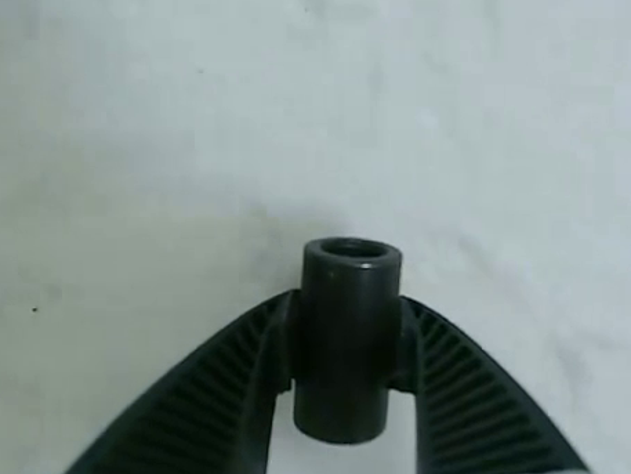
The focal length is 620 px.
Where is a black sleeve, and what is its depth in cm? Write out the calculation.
Location: (351, 340)
Edges: (337, 444), (357, 237)
Size in pixels = sqrt((357 - 337)^2 + (444 - 237)^2) = 208 px
Actual size: about 4.1 cm
Distance from the camera = focal length * actual size / size in pixels = 620 * 4.1 / 208 = 12.2 cm
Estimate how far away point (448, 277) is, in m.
0.142
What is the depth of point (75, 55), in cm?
13.9
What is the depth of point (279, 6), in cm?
13.5
